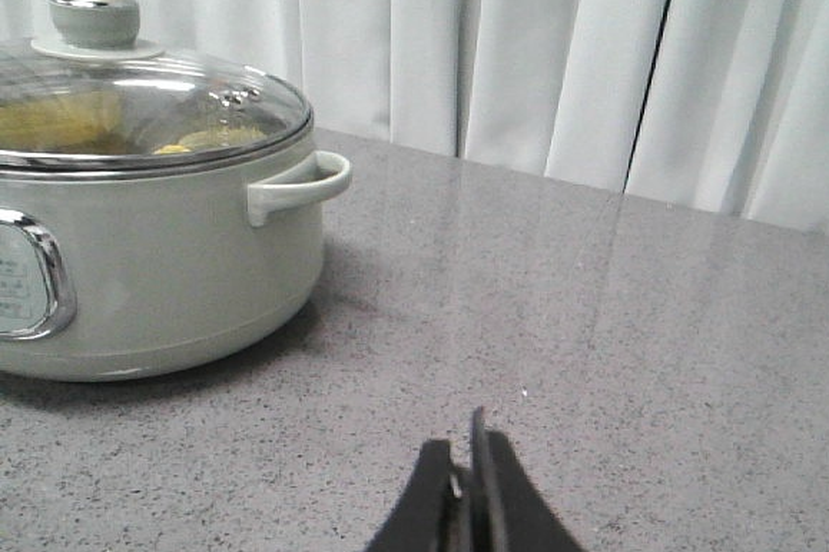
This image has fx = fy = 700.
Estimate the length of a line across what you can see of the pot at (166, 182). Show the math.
Physical size ≈ 19.7 cm
Opposite edges: (175, 52), (175, 369)
Apparent size = 369 − 52 = 317 px
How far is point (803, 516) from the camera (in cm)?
37.6
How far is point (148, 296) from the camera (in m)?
0.37
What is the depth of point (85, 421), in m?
0.39
